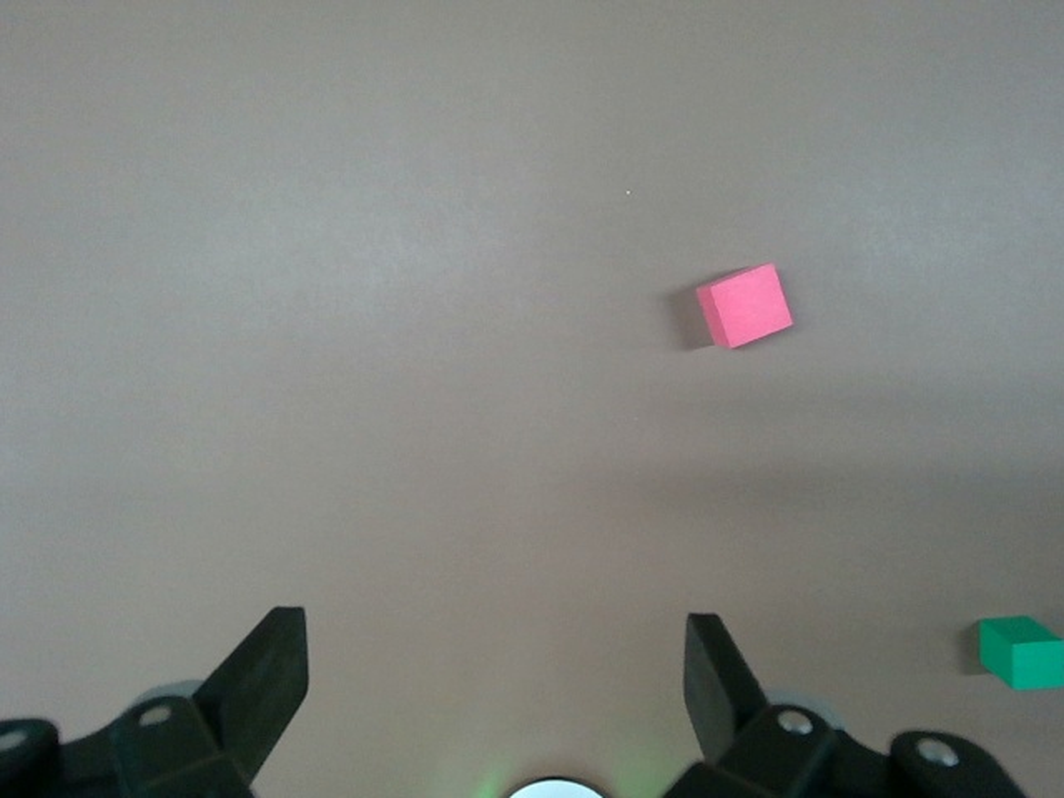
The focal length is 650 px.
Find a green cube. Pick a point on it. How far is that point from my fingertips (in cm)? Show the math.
Where the fingertips would meet: pixel (496, 649), depth ≈ 16.4 cm
Green cube: pixel (1021, 649), depth ≈ 62.2 cm
Forward = object depth - fingertip depth = 62.2 - 16.4 = 45.8 cm
Right of the fingertips ≈ 48.2 cm
Down from the fingertips ≈ 17.5 cm
Straight-line distance = √(forward² + right² + down²) = √(45.8² + 48.2² + 17.5²) = 68.8 cm
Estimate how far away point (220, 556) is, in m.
0.690
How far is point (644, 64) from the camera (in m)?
0.599
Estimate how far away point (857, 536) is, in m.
0.660
